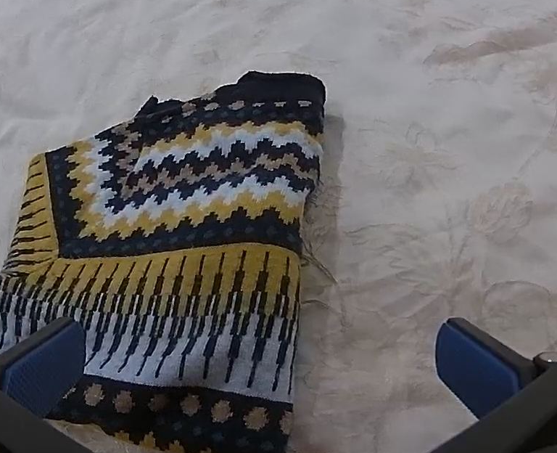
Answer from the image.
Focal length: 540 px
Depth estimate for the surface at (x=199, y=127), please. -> approximately 36.0 cm
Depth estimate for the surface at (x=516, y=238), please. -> approximately 30.5 cm
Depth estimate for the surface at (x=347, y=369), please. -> approximately 28.3 cm
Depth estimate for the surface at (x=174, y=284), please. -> approximately 28.5 cm
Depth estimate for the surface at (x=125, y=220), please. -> approximately 32.9 cm
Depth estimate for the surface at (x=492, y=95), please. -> approximately 37.8 cm
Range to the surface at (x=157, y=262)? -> approximately 29.6 cm
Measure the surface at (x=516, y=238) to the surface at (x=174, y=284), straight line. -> approximately 20.1 cm
